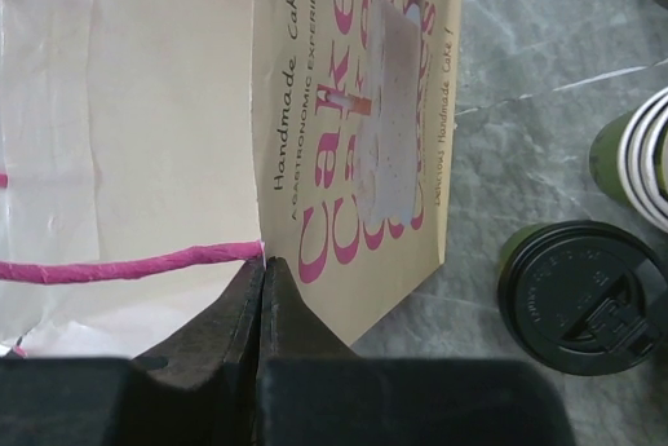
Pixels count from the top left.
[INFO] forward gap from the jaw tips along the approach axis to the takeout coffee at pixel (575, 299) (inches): 2.4
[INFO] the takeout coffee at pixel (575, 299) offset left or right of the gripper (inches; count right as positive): +6.6
